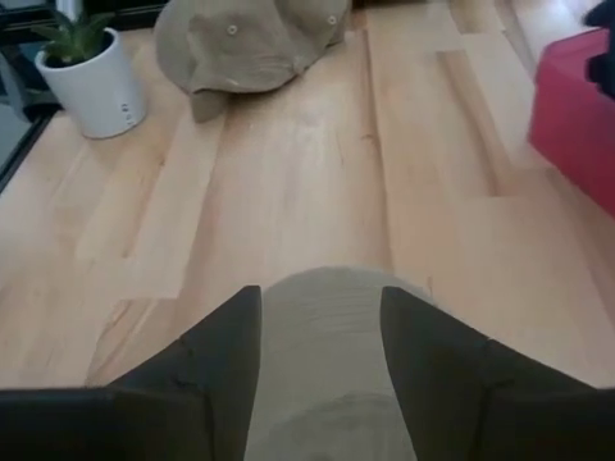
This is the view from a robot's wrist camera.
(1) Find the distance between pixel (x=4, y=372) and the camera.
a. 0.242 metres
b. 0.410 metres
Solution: a.
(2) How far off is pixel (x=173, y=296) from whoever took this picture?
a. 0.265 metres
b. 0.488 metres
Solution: a.
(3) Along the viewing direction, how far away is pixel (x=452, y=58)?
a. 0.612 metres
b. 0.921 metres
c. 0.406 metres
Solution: c.
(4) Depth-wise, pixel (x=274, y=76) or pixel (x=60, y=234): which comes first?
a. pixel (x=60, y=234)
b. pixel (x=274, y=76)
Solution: a.
